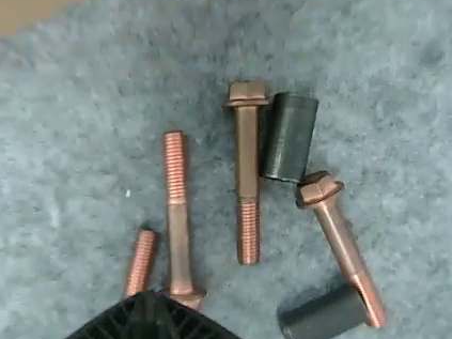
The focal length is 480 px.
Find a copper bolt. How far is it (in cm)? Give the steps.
Position in the image: (247, 99)
Edge pixels: (247, 82), (247, 264)
Span in the image = 264 - 82 = 182 px
Actual span: about 7.4 cm
Depth = focal length * actual span / span in the image = 480 * 7.4 / 182 = 19.5 cm
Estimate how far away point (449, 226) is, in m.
0.220
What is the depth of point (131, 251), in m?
0.206
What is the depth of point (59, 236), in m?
0.202
